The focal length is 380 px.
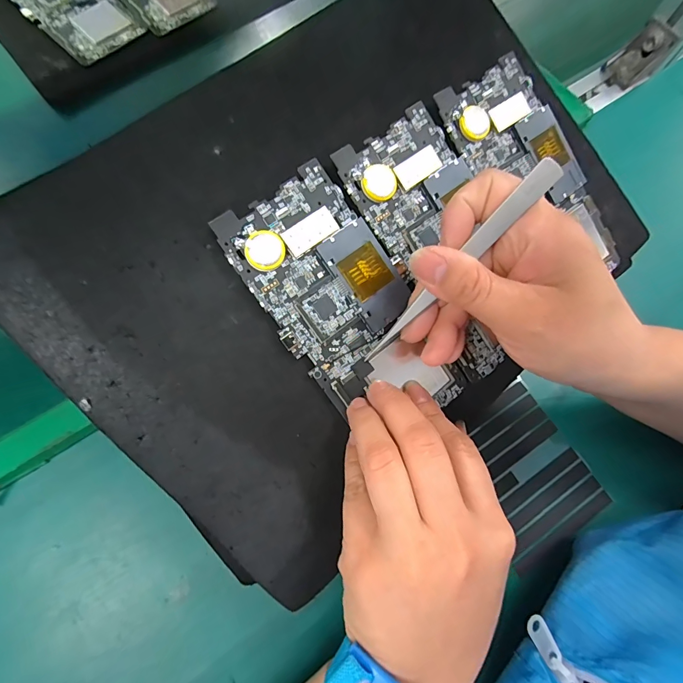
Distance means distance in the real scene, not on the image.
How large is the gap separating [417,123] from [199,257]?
0.147 meters

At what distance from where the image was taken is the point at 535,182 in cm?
16.6

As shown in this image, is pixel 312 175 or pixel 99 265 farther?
pixel 312 175

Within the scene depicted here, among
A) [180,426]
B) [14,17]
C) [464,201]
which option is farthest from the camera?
[14,17]

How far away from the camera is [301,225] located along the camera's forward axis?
0.201 m

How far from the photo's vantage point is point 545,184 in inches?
6.53

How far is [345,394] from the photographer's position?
8.26 inches

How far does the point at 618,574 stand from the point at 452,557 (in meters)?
0.134

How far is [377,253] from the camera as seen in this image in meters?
0.213

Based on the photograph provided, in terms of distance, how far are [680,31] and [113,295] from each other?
53.7 centimetres

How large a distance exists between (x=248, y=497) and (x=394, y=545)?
86 millimetres

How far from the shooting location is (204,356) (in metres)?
0.193

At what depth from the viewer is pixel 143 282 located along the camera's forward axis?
0.620 ft

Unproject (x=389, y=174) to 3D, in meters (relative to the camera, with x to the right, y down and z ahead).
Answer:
(0.027, -0.095, 0.216)

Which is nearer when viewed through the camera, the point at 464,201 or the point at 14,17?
the point at 464,201

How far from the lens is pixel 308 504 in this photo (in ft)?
0.686

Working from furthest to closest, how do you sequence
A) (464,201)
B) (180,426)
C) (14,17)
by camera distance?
(14,17) > (180,426) > (464,201)

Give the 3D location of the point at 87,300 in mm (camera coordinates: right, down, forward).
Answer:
(-123, -20, 184)

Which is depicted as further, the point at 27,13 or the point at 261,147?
the point at 27,13

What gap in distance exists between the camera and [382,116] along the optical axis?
0.740 feet

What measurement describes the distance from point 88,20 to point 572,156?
0.423m

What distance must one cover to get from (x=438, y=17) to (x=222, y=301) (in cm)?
22.1

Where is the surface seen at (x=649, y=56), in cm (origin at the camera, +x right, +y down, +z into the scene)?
(30.8, -28.5, 38.2)
